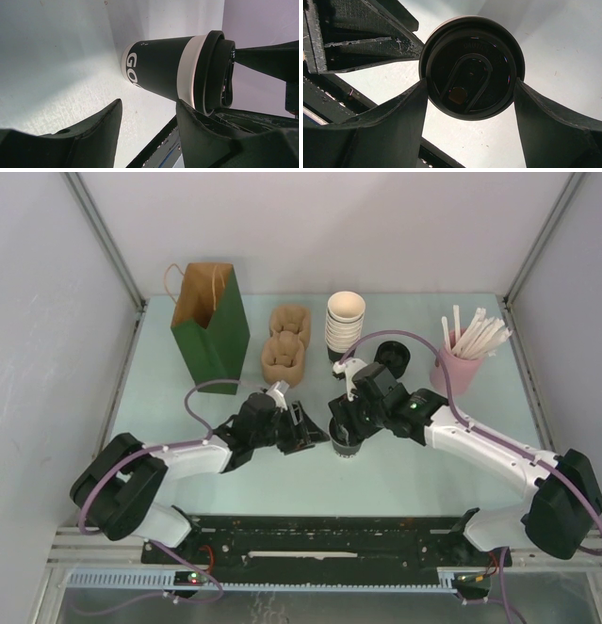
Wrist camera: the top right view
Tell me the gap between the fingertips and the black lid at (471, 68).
The fingertips are 0.6 inches from the black lid at (471, 68).
